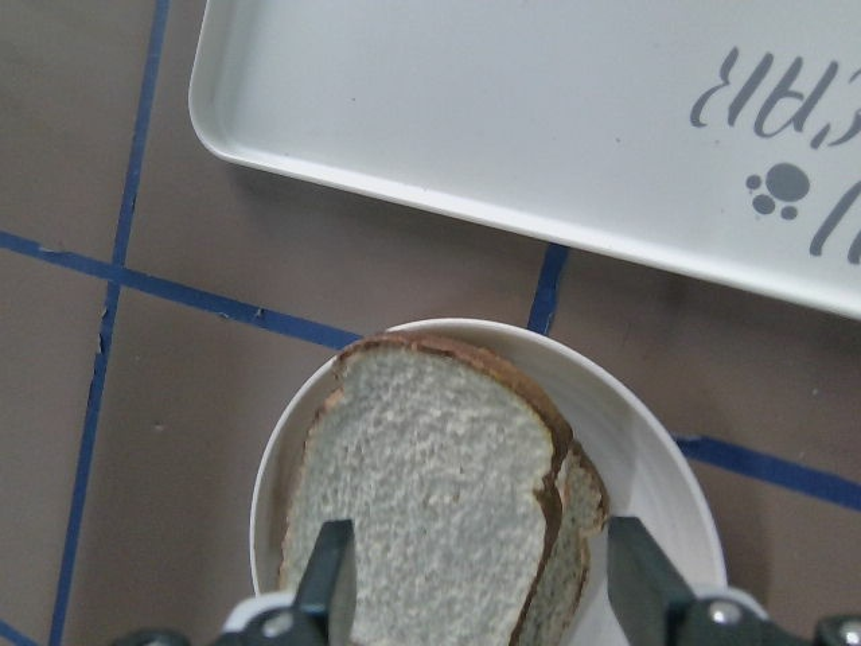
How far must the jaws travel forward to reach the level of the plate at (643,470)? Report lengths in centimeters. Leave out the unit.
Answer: 7.0
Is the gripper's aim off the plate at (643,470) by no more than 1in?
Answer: No.
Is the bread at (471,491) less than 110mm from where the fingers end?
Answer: Yes.
